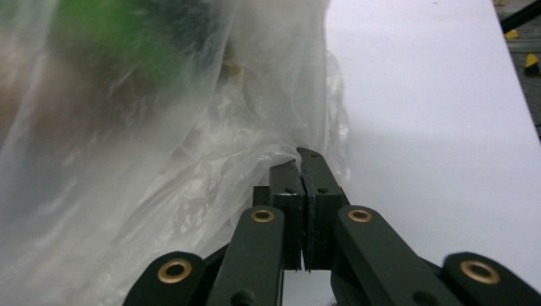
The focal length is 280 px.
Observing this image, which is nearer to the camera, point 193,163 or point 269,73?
point 269,73

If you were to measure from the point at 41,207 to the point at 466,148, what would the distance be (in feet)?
0.866

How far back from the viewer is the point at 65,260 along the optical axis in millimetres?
157

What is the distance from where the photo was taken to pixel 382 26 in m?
0.266

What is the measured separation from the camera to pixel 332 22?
11.30 inches

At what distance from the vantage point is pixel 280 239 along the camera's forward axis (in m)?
0.062

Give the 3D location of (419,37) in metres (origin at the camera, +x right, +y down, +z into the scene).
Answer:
(0.133, -0.103, 0.245)

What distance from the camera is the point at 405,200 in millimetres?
156

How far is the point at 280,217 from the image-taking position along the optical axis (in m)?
0.071

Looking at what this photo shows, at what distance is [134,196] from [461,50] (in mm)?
270

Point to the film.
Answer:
(160, 158)

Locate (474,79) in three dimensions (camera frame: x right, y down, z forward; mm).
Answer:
(151, -54, 204)

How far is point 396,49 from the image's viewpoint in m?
0.241

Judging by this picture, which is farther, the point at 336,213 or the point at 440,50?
the point at 440,50

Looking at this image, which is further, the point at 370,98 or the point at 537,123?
the point at 537,123

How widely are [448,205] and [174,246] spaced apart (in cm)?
14.7

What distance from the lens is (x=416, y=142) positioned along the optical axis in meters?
0.179

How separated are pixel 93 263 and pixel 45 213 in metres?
0.051
